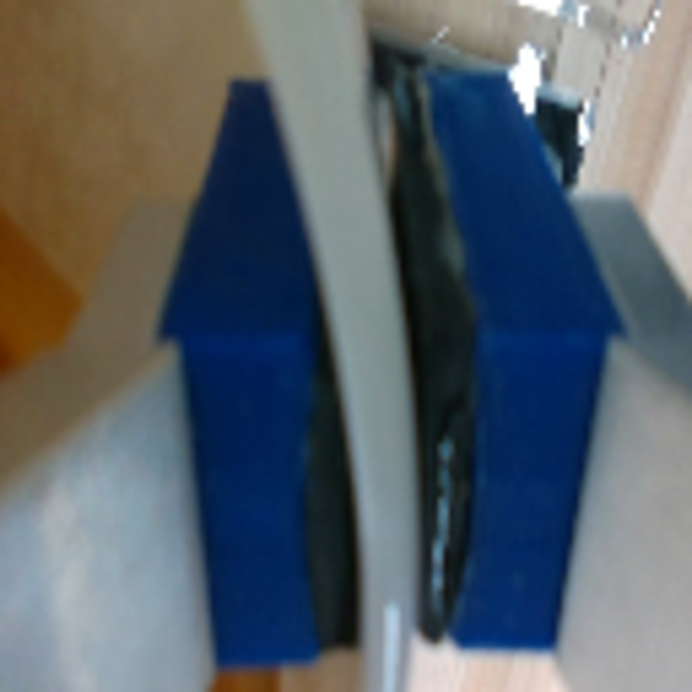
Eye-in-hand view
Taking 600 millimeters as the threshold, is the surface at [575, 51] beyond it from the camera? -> No.
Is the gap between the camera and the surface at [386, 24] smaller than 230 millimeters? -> No.
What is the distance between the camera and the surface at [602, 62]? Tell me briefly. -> Somewhere near 339 millimeters.
